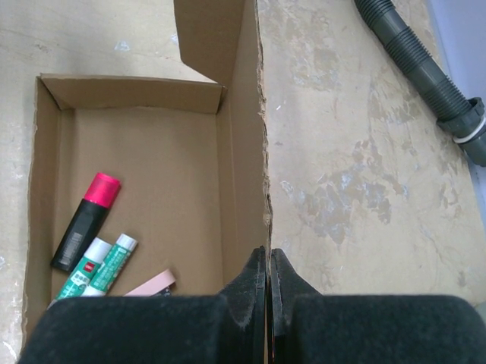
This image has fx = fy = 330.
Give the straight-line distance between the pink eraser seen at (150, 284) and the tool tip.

approx. 0.246 metres

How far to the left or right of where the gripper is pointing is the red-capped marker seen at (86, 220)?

0.188 metres to the left

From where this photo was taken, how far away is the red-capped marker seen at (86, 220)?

approx. 0.333 metres

